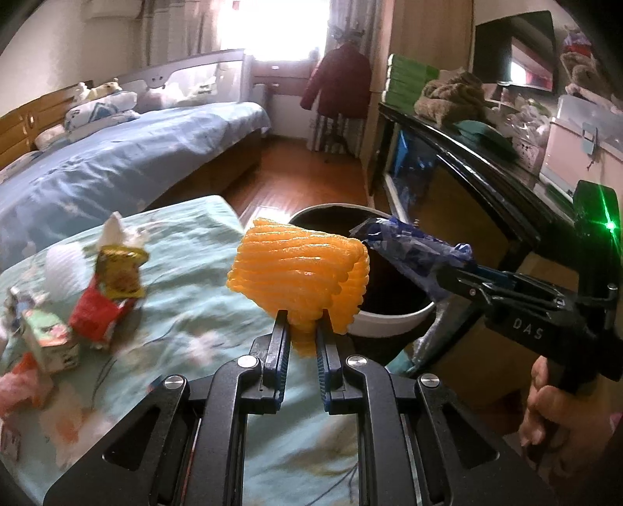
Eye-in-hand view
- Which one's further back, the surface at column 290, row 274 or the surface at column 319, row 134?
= surface at column 319, row 134
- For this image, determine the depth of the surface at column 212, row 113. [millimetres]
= 1018
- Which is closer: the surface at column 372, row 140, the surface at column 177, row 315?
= surface at column 177, row 315
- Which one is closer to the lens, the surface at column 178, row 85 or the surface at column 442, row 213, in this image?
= surface at column 442, row 213
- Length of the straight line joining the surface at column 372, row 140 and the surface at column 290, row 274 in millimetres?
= 1816
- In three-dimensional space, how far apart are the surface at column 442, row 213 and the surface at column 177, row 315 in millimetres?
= 503
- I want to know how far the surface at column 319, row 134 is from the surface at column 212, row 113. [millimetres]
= 1408
